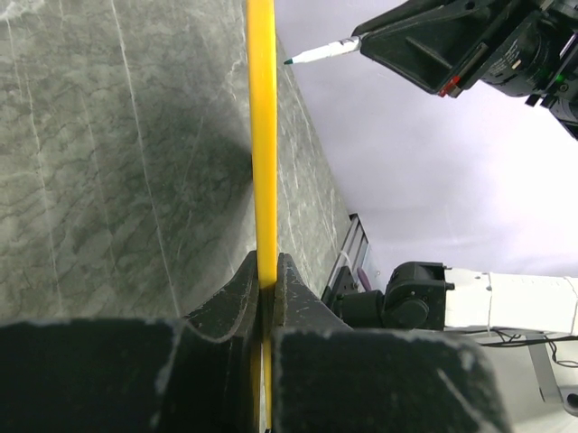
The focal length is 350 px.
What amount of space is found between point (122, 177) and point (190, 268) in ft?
0.27

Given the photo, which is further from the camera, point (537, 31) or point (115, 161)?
point (537, 31)

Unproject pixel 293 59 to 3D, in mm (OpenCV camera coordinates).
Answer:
(5, -117, 258)

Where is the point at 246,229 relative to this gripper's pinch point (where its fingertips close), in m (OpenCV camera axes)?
(-0.036, -0.007, 0.209)

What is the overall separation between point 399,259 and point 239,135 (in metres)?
0.51

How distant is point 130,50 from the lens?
27.8cm

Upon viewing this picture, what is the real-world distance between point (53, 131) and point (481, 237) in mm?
726

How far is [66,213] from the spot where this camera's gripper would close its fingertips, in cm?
13.0

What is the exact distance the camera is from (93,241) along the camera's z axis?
0.683 feet

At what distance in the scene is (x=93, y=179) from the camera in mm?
219

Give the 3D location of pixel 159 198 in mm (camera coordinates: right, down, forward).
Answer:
(-96, -15, 264)

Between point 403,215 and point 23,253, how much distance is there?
658mm

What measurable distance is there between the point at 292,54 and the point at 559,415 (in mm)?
880

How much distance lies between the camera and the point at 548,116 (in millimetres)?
577

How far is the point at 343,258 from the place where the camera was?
599mm

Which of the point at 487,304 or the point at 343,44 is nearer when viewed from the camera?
the point at 343,44

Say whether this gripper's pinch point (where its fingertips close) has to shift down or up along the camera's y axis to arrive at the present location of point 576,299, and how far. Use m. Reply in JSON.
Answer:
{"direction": "down", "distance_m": 0.068}

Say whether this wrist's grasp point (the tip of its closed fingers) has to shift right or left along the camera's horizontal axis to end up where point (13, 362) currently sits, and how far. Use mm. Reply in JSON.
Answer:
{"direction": "left", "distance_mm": 19}

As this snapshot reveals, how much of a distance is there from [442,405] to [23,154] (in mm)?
224

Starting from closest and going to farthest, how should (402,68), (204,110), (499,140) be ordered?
(402,68) < (204,110) < (499,140)

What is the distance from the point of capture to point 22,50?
7.86 inches

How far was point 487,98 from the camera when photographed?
0.59 meters

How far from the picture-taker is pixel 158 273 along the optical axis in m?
0.24

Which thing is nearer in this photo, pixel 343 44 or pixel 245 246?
pixel 343 44

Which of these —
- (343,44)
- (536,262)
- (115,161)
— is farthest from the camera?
(536,262)

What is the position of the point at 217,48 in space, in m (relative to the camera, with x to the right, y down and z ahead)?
(-0.081, -0.197, 0.405)

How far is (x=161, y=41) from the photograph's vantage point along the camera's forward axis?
31.6 centimetres
